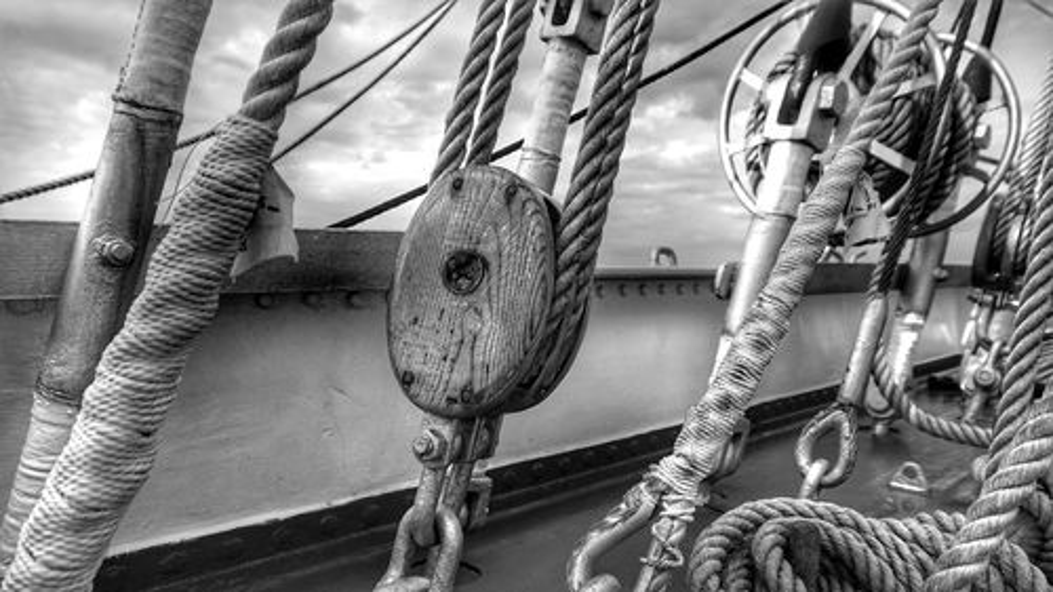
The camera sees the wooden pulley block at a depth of 46.1 inches.
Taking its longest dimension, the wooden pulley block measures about 11.4 inches.
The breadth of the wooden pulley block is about 7.1 inches.
